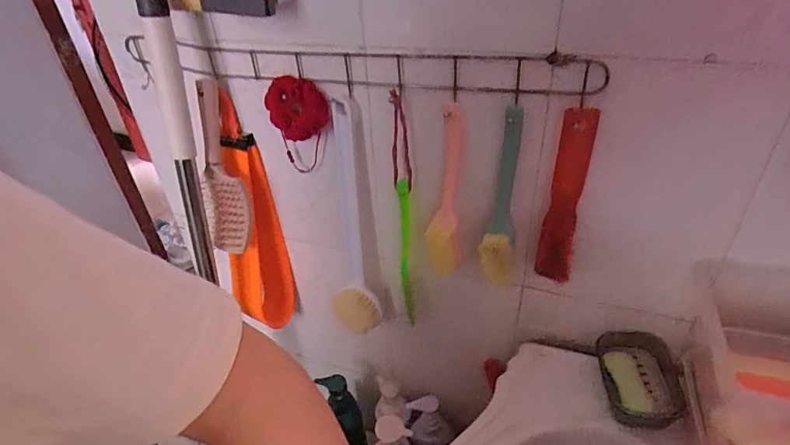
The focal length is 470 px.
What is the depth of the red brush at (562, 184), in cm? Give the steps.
Edge pixels: (582, 107), (550, 279)
Real span across the line of sight ≈ 18.7 cm
Span in the image = √((582 - 550)² + (279 - 107)²) = 175 px
Depth = focal length · real span / span in the image = 470 · 18.7 / 175 = 50.2 cm
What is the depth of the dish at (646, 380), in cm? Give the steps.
Edge pixels: (639, 331), (639, 428)
Real span across the line of sight ≈ 11.0 cm
Span in the image = 428 - 331 = 97 px
Depth = focal length · real span / span in the image = 470 · 11.0 / 97 = 53.3 cm
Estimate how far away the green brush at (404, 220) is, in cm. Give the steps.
Edge pixels: (396, 89), (413, 324)
Real span across the line of sight ≈ 29.9 cm
Span in the image = √((413 - 396)² + (324 - 89)²) = 236 px
Depth = focal length · real span / span in the image = 470 · 29.9 / 236 = 59.5 cm
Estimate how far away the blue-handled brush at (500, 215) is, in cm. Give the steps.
Edge pixels: (506, 107), (493, 283)
Real span across the line of sight ≈ 19.5 cm
Span in the image = √((506 - 493)² + (283 - 107)²) = 176 px
Depth = focal length · real span / span in the image = 470 · 19.5 / 176 = 52.1 cm
